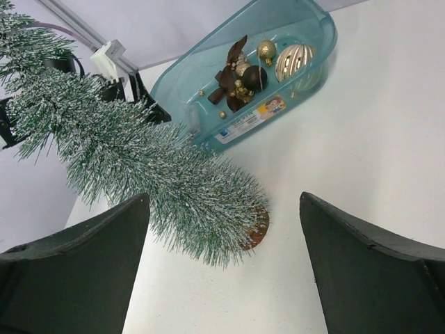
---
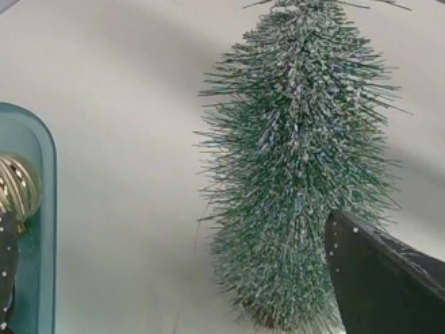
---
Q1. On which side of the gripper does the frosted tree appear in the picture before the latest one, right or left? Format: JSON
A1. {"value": "left"}

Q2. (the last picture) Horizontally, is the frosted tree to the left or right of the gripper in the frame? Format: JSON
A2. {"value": "right"}

